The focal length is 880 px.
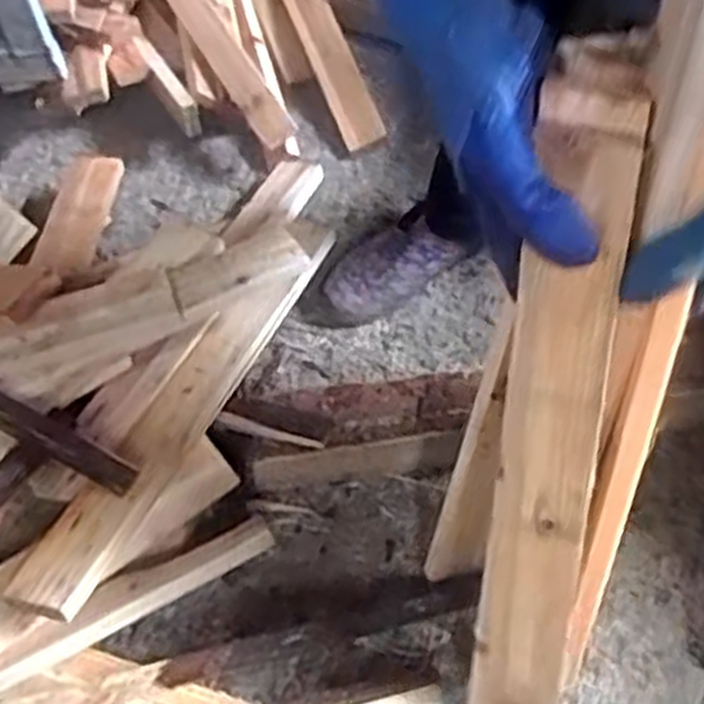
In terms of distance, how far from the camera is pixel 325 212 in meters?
1.042

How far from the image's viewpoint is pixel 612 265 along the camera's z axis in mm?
417

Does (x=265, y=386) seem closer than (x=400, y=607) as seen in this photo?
No

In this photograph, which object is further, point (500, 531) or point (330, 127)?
point (330, 127)

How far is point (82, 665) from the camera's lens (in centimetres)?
68.0

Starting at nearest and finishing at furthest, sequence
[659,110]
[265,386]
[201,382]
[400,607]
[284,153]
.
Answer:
1. [659,110]
2. [400,607]
3. [201,382]
4. [265,386]
5. [284,153]

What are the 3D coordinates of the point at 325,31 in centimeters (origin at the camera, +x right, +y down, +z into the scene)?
(-3.1, -43.0, 118.5)

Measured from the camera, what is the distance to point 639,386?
47.8 centimetres

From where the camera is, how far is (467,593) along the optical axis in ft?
2.414

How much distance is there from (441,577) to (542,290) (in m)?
0.378

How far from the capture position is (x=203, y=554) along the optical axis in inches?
28.09

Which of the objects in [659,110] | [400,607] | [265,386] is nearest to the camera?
[659,110]

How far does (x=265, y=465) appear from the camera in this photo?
78.4 centimetres

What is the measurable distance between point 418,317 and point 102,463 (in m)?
0.371

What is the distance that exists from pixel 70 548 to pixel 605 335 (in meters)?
0.426

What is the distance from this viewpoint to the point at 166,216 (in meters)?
1.049

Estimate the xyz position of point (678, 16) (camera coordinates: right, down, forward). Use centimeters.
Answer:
(14.3, -14.7, 36.2)

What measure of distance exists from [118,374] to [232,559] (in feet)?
0.662

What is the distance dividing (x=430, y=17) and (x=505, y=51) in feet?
0.122

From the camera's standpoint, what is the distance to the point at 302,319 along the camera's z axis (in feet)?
3.073

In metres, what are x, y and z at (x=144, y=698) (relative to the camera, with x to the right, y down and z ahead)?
(-0.143, 0.246, 0.666)

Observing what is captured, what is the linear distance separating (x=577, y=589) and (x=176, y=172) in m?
0.739
